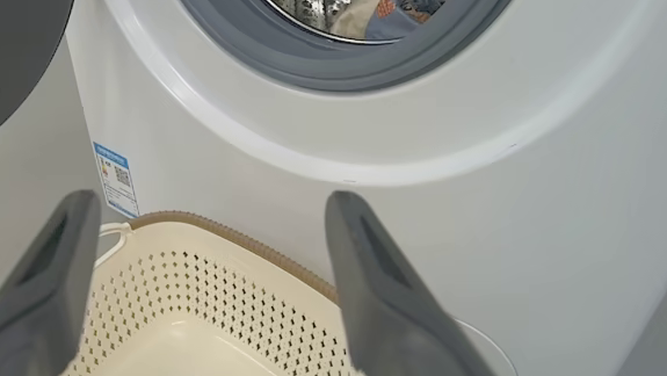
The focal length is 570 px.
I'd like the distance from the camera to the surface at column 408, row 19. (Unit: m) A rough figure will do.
That's 0.50 m.

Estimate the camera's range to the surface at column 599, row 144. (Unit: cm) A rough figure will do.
It's about 35 cm away.

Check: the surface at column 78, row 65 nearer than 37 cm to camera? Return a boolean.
False

